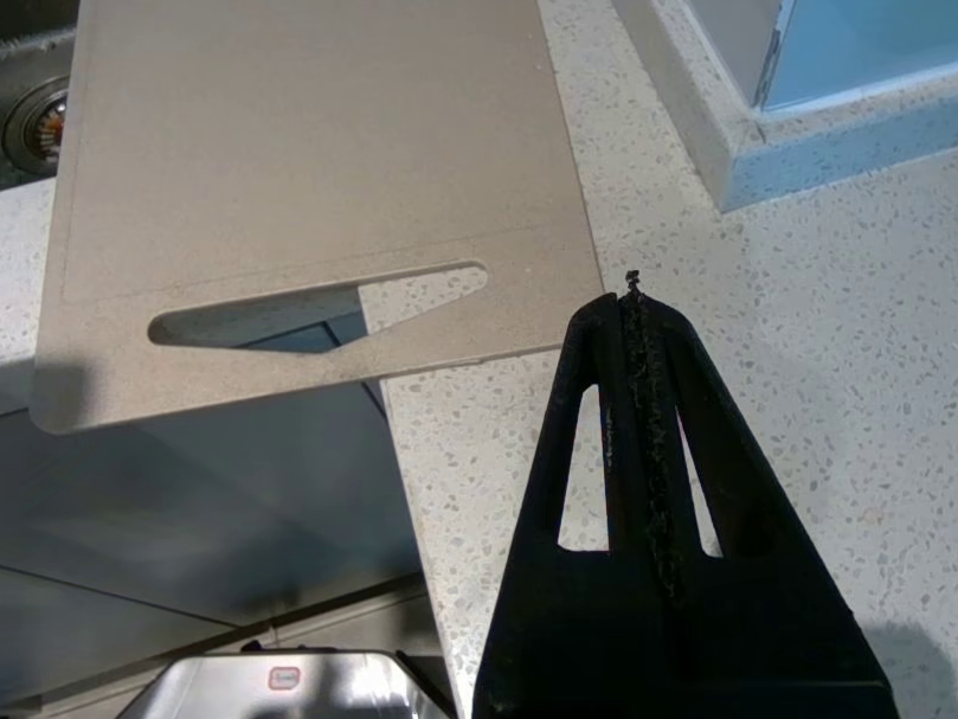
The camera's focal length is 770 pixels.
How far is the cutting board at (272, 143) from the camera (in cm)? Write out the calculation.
True span ≈ 24.6 cm
Endpoints: (58, 180), (558, 95)
Apparent span = √((558 - 58)² + (180 - 95)²) = 507 px
Depth = focal length · true span / apparent span = 770 · 24.6 / 507 = 37.4 cm
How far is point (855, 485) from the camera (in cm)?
29.3
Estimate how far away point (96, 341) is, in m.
0.333
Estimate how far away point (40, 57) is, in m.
0.705
